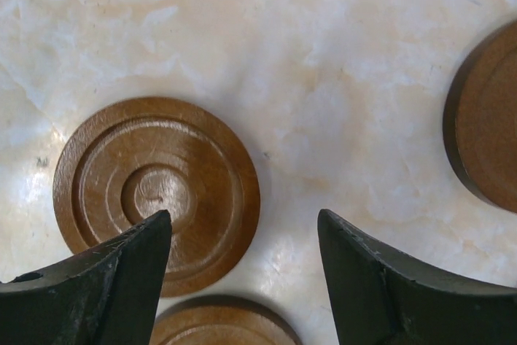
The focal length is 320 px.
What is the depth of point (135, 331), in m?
0.100
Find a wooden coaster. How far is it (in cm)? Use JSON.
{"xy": [240, 323], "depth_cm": 17.6}
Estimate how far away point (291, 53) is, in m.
0.167
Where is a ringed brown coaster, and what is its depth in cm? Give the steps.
Pixel: (154, 157)
Edges: (65, 145), (252, 237)
Span in the image = √((252 - 65)² + (237 - 145)²) = 208 px
Physical span ≈ 10.9 cm
Distance = focal length × physical span / span in the image = 320 × 10.9 / 208 = 16.8 cm
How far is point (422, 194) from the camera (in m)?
0.179
